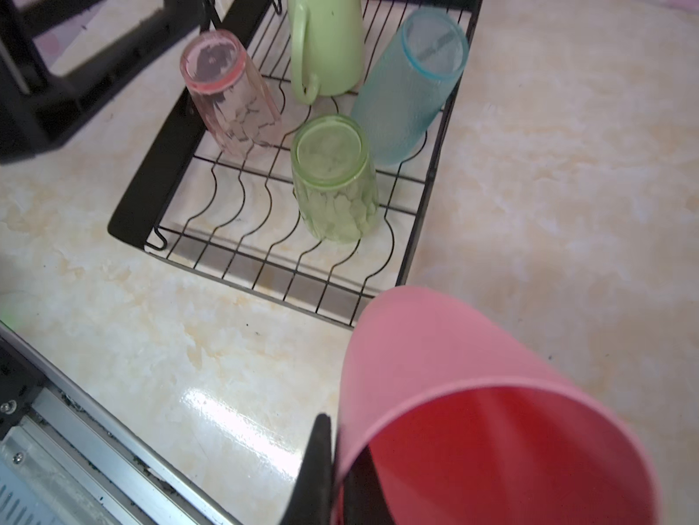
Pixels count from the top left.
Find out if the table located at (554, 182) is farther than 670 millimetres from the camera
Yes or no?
No

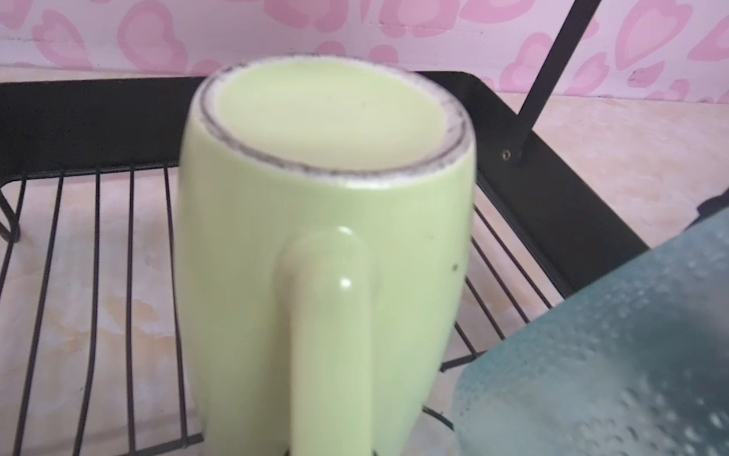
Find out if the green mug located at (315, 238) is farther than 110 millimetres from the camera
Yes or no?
No

